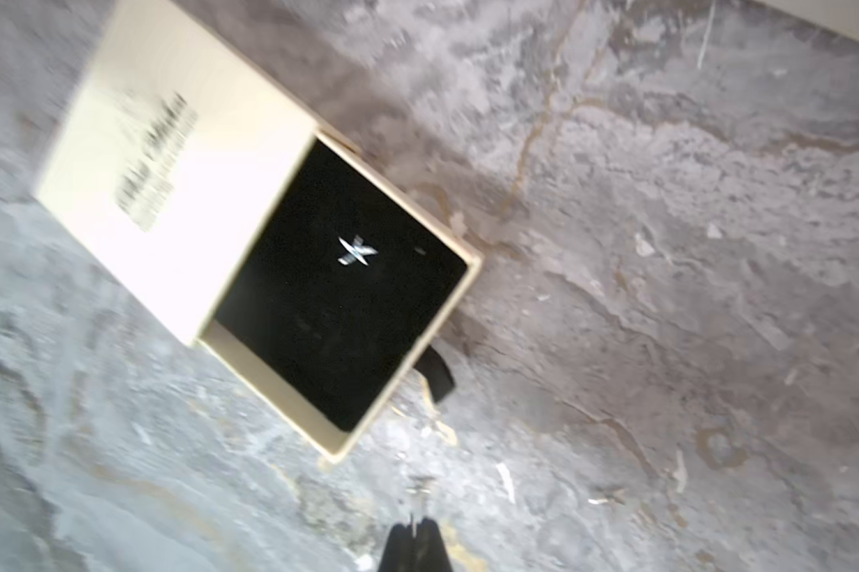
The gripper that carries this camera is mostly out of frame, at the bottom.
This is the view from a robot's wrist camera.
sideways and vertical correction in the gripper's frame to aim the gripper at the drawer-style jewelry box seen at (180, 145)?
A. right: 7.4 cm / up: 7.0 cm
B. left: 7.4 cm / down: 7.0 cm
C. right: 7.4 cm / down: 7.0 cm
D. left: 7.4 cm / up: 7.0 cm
D.
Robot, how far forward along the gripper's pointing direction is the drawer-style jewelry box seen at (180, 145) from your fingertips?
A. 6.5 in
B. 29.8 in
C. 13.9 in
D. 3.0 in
D.
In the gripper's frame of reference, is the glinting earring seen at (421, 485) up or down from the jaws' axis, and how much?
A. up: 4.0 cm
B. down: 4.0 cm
B.
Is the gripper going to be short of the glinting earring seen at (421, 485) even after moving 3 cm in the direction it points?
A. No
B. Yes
B.
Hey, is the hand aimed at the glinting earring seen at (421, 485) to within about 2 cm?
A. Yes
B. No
B.
